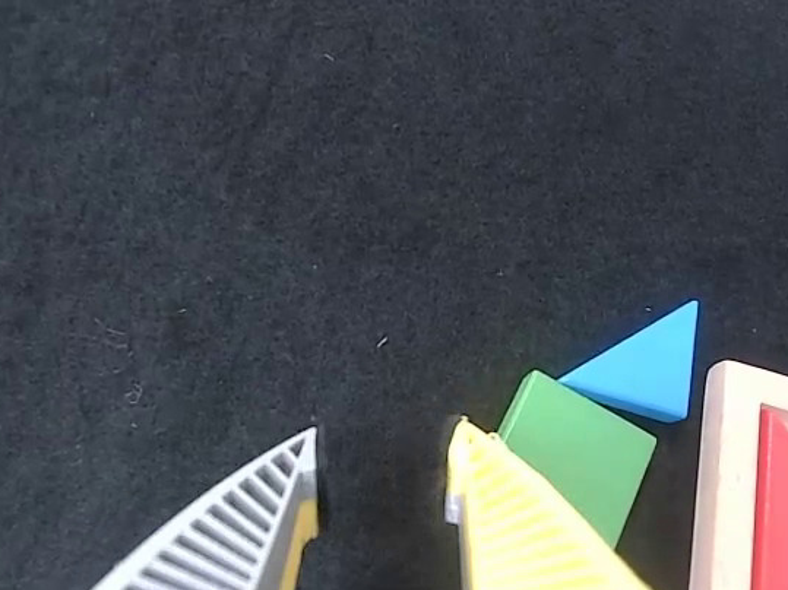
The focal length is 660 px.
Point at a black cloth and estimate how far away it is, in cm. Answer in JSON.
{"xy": [211, 227], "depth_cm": 17.8}
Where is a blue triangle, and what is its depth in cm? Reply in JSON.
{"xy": [641, 376], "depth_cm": 17.2}
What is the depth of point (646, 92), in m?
0.21
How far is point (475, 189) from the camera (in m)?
0.19
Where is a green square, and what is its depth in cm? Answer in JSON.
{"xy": [591, 453], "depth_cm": 15.9}
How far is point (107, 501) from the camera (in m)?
0.15
